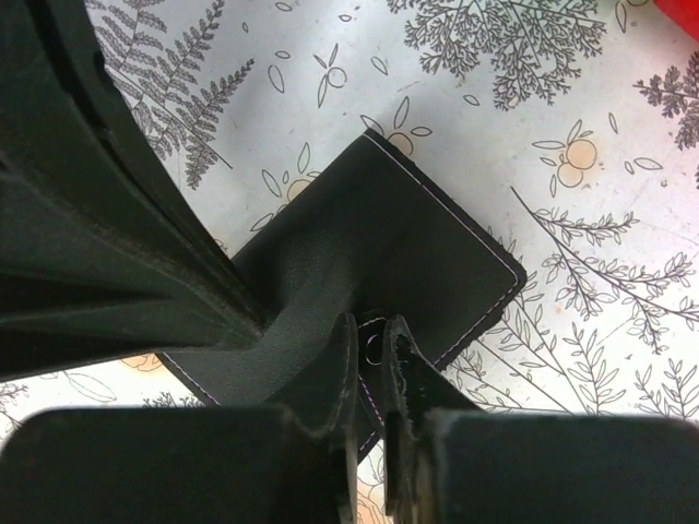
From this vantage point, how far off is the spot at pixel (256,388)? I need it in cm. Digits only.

16.2

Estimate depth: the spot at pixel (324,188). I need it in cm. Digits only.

15.4

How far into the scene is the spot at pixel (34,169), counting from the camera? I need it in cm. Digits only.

7.0

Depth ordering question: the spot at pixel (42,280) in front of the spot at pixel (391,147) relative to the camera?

yes

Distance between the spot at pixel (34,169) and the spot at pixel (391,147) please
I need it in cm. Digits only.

10.8

